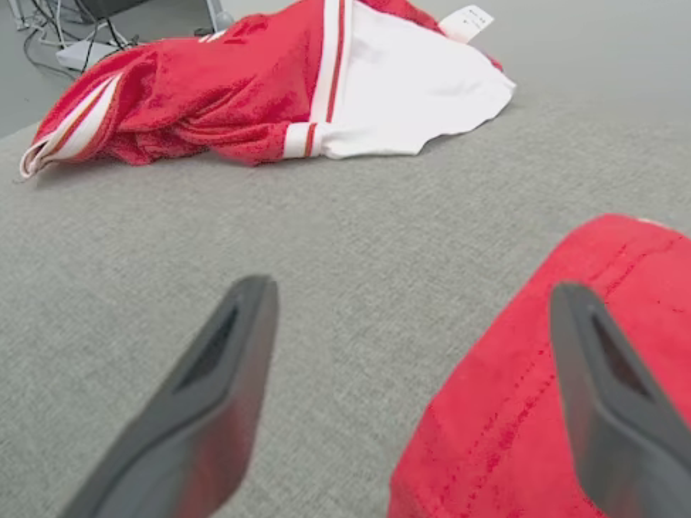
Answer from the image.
Query: Which has the larger distance to the camera, the spot at pixel (x=88, y=30) or the striped garment located at (x=281, y=78)? Return JSON.
Result: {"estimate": "spot at pixel (x=88, y=30)"}
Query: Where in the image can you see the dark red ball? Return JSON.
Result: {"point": null}
